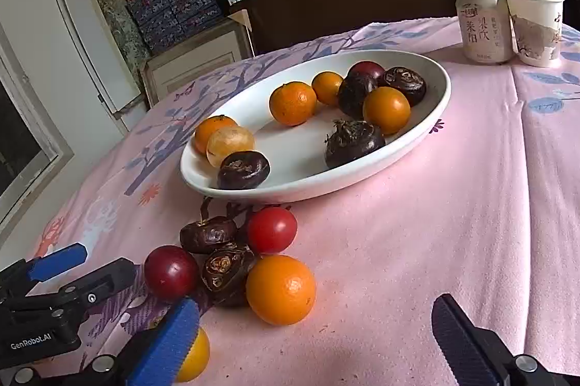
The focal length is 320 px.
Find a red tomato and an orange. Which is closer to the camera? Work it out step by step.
Red tomato: pixel (273, 229), depth ≈ 19.1 cm
Orange: pixel (281, 287), depth ≈ 14.4 cm
Comparison: 14.4 < 19.1
Closer to the camera: orange
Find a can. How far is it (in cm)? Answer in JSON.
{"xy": [481, 6], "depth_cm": 25.7}
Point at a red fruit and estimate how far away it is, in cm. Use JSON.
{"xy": [170, 269], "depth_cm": 18.1}
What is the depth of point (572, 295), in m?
0.111
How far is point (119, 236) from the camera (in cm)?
29.1
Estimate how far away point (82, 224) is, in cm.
33.9
